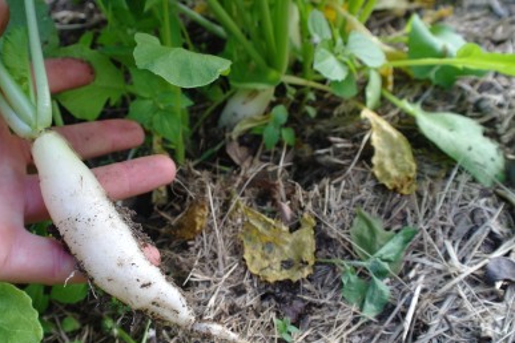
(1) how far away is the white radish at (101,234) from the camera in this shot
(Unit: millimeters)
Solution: approximately 506 mm
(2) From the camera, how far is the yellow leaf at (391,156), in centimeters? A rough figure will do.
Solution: approximately 58 cm
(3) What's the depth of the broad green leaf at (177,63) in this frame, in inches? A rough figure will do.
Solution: approximately 19 in
